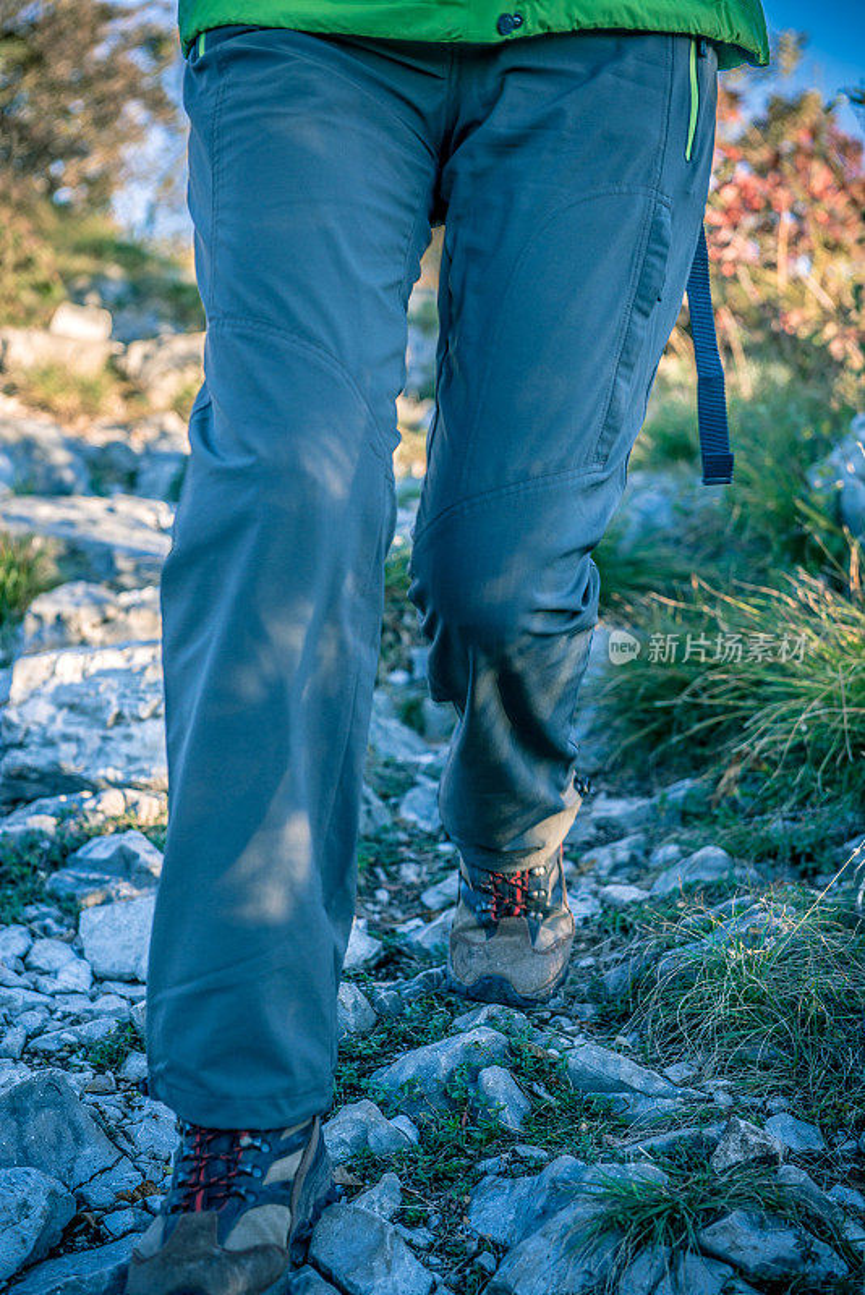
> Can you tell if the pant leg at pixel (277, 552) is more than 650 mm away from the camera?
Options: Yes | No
Yes
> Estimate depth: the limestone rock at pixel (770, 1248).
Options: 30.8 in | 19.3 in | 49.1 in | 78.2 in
49.1 in
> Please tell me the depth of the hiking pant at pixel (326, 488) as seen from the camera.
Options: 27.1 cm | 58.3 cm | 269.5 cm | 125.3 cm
125.3 cm
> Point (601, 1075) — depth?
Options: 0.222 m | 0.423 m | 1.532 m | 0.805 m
1.532 m
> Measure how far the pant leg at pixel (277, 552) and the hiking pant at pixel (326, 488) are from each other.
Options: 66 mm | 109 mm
66 mm
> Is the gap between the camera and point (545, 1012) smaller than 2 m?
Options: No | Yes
Yes
